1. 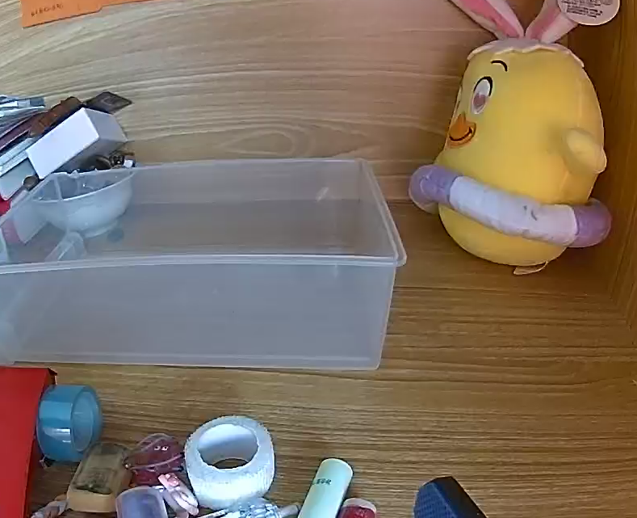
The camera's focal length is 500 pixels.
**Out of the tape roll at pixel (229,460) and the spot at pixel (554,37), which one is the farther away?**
It would be the spot at pixel (554,37).

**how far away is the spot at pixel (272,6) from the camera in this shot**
Depth: 16.4 inches.

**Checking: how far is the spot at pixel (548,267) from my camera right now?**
It's about 15.6 inches away.

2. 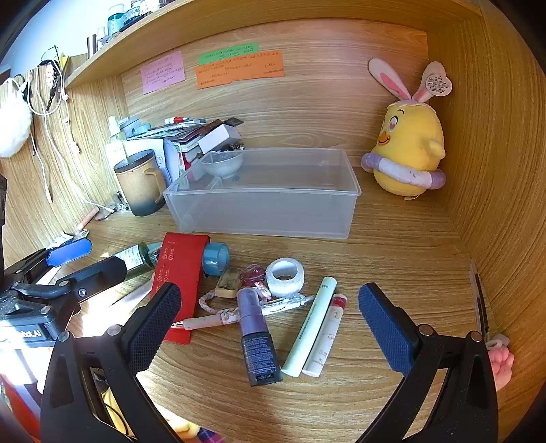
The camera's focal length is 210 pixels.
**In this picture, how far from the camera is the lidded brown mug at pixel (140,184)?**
It's 13.2 inches away.

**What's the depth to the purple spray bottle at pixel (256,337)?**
I'd estimate 5.9 inches.

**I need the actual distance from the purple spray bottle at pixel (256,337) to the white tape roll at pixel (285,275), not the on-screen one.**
Looks like 3.4 inches.

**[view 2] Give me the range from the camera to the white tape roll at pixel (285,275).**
Looks like 8.8 inches.

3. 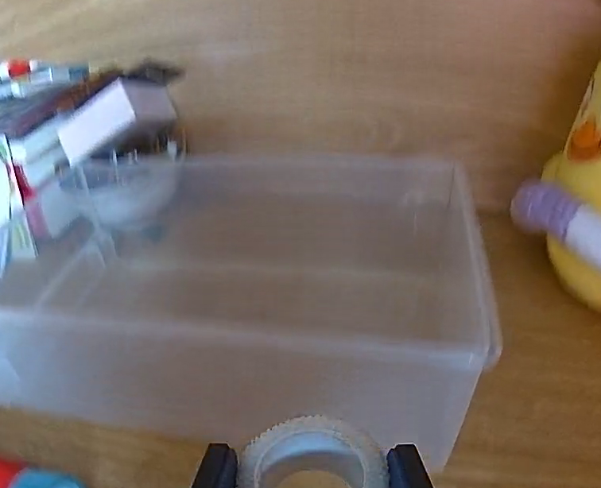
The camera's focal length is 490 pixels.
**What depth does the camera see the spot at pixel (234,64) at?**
Approximately 15.0 inches.

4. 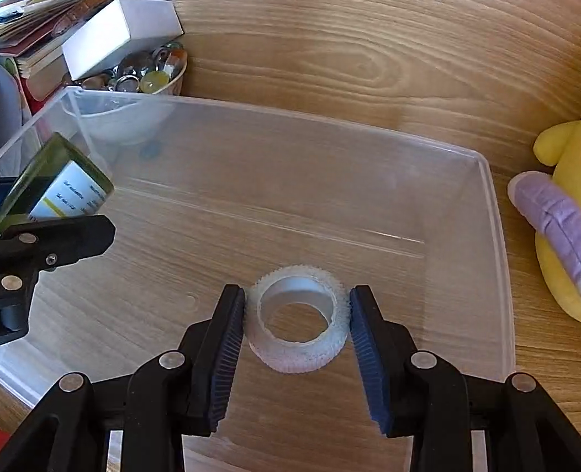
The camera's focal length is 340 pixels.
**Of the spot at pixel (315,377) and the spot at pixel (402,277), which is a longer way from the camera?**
the spot at pixel (402,277)

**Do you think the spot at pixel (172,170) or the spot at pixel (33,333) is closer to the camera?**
The spot at pixel (33,333), by the look of it.

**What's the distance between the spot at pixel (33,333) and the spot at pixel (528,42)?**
I get 14.7 inches.

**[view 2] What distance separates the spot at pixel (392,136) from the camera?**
Close to 11.0 inches.

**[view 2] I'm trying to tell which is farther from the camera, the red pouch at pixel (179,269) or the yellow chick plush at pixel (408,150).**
The yellow chick plush is further away.

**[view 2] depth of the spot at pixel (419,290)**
Close to 7.4 inches.

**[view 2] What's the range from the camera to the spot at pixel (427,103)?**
Its depth is about 10.8 inches.

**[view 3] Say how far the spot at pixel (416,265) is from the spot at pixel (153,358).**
Around 7.4 inches.

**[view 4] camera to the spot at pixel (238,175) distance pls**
The camera is 7.8 inches from the spot at pixel (238,175).

